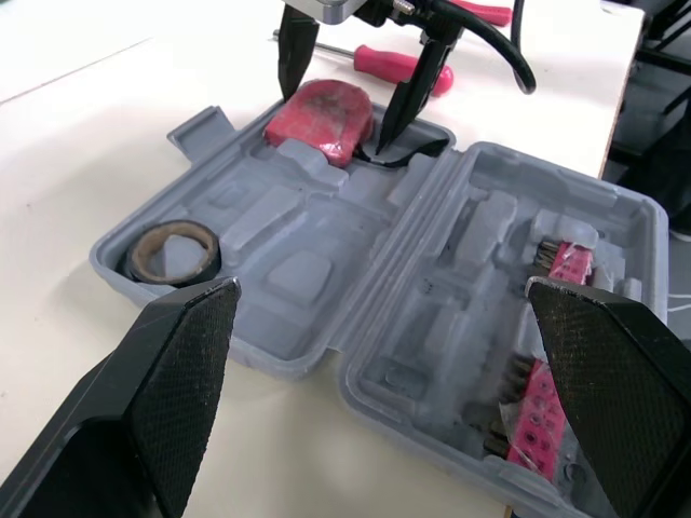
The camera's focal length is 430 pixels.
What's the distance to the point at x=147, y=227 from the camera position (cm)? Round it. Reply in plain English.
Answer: Seen from the camera, the point at x=147, y=227 lies at a depth of 22 cm.
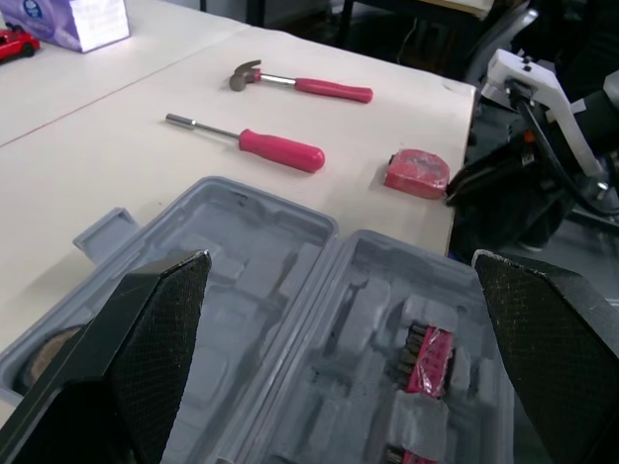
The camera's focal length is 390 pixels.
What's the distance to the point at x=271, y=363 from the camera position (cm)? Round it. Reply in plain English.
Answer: Seen from the camera, the point at x=271, y=363 lies at a depth of 21 cm.
